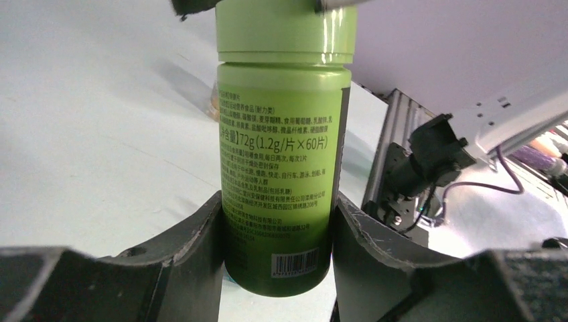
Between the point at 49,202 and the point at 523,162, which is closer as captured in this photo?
the point at 49,202

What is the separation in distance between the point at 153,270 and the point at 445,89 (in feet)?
2.532

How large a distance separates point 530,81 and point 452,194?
0.930 feet

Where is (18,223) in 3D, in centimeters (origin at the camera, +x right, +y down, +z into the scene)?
(-26.1, 6.1, 27.9)

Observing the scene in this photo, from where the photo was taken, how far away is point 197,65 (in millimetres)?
500

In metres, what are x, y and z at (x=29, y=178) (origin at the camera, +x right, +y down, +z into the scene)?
(-0.273, 0.019, 0.303)

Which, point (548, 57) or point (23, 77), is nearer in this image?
point (23, 77)

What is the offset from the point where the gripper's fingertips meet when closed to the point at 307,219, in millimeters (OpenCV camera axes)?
(9, 2, -46)

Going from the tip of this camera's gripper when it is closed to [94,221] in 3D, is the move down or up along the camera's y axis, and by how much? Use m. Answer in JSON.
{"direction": "down", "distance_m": 0.045}

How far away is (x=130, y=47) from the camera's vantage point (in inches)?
18.22

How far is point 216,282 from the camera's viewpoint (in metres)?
0.111

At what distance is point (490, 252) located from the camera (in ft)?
0.129

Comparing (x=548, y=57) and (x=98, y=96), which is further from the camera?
(x=548, y=57)

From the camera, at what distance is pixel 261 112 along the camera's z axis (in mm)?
90

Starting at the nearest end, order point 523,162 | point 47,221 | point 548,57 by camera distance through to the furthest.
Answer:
point 47,221, point 548,57, point 523,162

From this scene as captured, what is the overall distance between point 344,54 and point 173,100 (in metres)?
0.399

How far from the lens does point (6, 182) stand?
11.55 inches

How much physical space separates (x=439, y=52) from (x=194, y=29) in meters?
0.525

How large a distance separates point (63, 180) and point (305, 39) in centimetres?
34.8

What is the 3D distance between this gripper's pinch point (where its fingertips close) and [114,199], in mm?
263

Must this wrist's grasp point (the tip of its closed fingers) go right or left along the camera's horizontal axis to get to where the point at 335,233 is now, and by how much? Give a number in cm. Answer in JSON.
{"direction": "right", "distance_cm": 2.3}

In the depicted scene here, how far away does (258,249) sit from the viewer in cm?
10.6

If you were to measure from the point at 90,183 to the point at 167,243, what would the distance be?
30.9 centimetres

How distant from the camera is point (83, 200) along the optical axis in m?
0.313

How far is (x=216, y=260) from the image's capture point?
112 millimetres

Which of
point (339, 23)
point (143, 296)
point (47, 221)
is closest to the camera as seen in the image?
point (143, 296)

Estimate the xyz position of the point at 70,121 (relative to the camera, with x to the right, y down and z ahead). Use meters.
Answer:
(-0.269, -0.050, 0.356)
